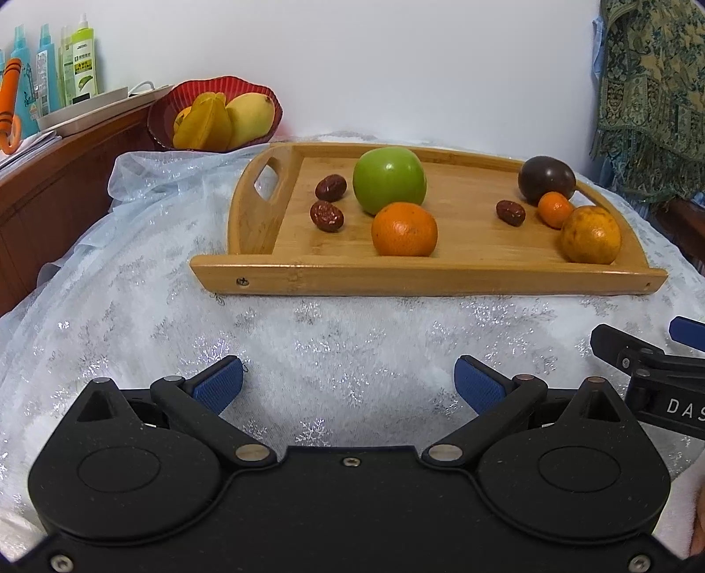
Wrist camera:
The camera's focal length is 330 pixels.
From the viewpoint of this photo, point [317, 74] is 54.1 cm away.
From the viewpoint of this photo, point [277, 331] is 17.9 cm away.
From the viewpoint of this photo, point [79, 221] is 29.8 cm away.
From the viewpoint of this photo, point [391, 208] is 20.1 cm away.
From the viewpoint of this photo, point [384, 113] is 59.3 cm away.
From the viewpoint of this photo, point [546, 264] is 18.9 cm away.
